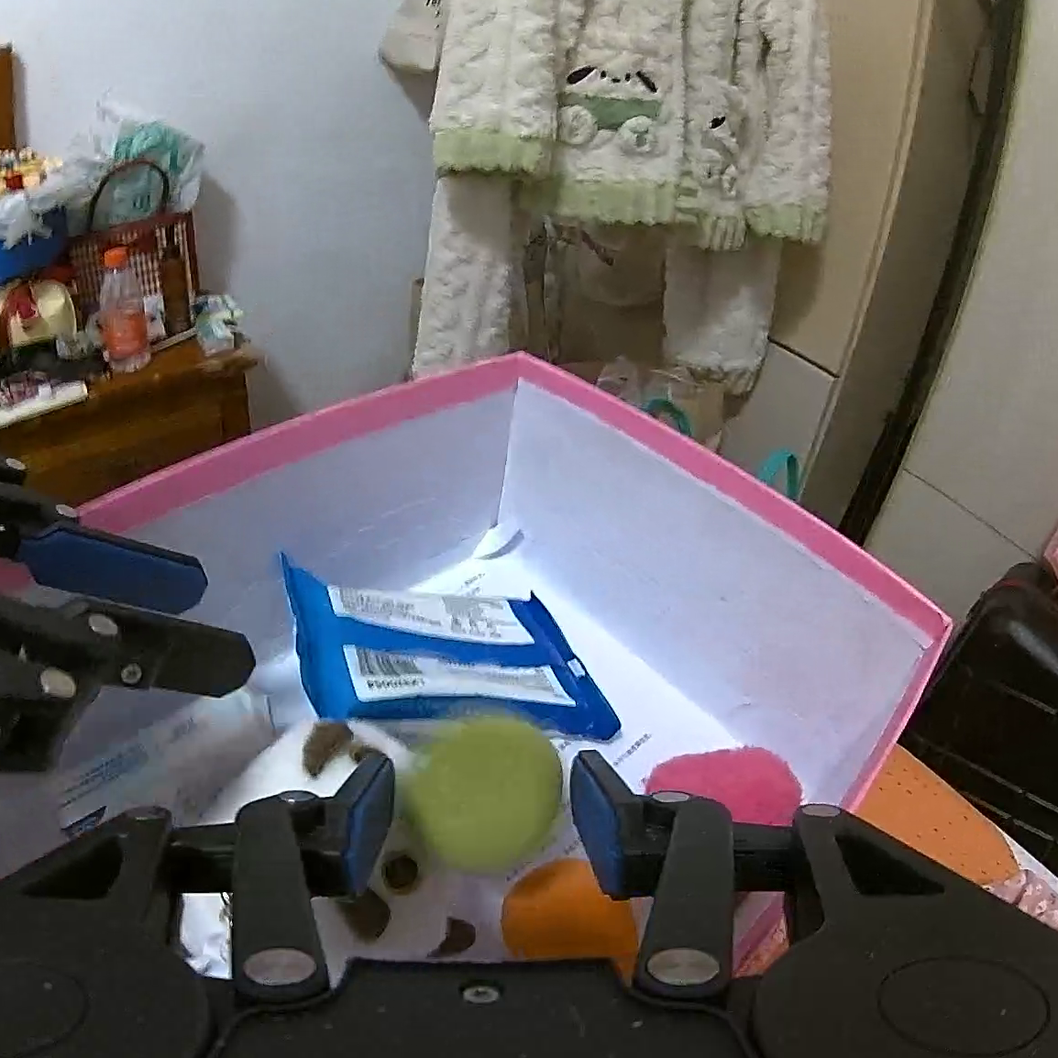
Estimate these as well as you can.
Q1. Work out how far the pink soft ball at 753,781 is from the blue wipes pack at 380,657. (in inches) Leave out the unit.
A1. 5.2

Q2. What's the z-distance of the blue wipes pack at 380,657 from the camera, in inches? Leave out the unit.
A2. 8.8

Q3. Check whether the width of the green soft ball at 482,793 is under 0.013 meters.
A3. no

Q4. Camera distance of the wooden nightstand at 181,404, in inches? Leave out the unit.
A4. 33.5

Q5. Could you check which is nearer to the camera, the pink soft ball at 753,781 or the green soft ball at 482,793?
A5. green soft ball

